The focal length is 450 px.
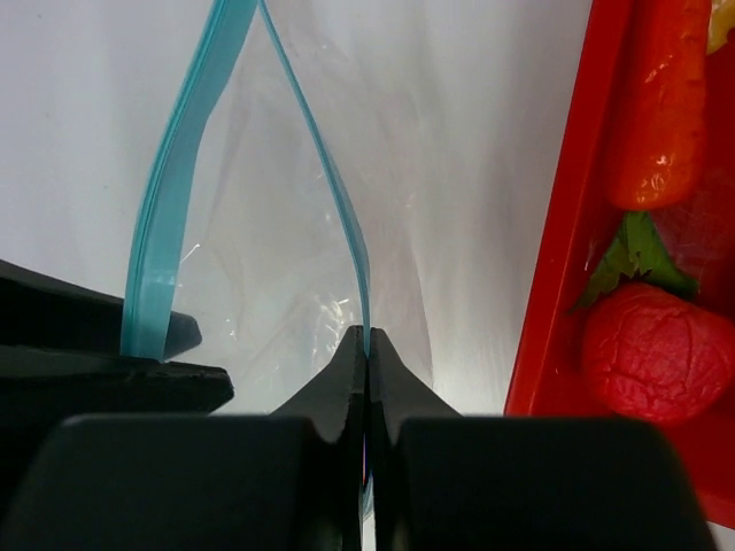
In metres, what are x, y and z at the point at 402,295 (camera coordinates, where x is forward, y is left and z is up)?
(0.313, -0.021, -0.010)

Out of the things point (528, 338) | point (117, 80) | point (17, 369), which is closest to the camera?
point (17, 369)

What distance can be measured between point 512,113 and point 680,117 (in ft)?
0.303

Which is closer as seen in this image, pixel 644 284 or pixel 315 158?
pixel 644 284

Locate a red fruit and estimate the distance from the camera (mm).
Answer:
[655,350], 197 mm

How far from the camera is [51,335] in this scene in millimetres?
154

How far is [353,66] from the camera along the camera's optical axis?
12.06 inches

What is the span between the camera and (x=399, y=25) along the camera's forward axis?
11.40 inches

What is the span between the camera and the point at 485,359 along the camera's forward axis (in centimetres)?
29.7

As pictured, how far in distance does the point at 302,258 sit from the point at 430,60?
0.161 meters

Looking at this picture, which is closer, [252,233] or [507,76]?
[507,76]

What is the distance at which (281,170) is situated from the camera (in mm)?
335

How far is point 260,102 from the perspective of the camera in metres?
0.334

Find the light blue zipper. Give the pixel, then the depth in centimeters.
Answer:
(345, 218), 32.0 centimeters

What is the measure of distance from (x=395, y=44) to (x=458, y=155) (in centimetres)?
8.5

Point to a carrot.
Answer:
(660,103)

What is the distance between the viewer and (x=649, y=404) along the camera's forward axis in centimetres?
20.2

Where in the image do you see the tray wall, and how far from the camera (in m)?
(569, 230), 0.195 m

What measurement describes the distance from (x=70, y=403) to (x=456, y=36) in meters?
0.276

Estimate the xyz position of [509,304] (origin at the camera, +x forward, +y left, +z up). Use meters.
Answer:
(0.285, -0.087, -0.015)

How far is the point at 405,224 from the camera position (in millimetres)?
306
